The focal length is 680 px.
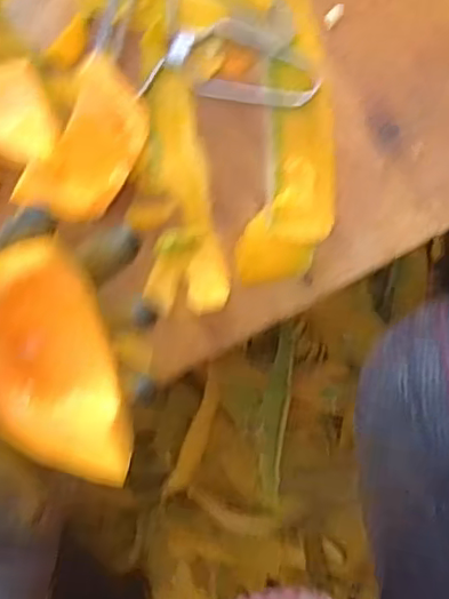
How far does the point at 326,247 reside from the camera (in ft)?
1.489

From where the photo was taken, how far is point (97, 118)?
17.21 inches

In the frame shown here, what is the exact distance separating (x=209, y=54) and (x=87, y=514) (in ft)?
1.601

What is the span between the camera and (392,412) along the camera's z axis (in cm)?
30.4

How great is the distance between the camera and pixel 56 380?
0.307 m

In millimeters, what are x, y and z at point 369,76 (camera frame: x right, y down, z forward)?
(92, -145, 457)

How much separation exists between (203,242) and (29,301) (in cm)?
17.7

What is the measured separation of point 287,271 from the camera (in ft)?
1.482

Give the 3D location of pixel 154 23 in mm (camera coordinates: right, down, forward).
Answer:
(-47, -179, 446)

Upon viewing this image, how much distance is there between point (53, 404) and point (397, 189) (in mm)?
272

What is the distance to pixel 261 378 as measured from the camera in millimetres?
631

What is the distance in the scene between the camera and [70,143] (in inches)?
17.22

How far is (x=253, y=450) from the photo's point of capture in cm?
62.6

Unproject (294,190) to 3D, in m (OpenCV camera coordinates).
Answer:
(0.043, -0.070, 0.449)

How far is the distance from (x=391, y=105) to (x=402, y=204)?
0.210ft

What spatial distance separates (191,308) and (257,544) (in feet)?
1.067

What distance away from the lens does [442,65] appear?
457 mm
